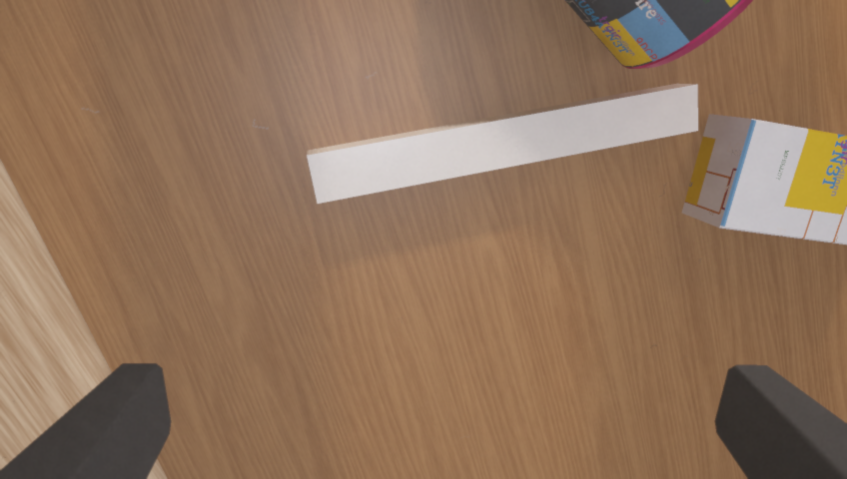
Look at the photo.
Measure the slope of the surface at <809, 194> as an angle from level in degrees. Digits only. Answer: 0
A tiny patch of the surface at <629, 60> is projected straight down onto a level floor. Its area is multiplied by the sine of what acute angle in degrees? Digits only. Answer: 3
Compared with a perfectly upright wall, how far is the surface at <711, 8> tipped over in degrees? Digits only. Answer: 68
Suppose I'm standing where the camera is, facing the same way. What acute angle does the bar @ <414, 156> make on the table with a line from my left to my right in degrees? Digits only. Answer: 9
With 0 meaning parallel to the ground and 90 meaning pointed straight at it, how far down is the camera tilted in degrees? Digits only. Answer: 71
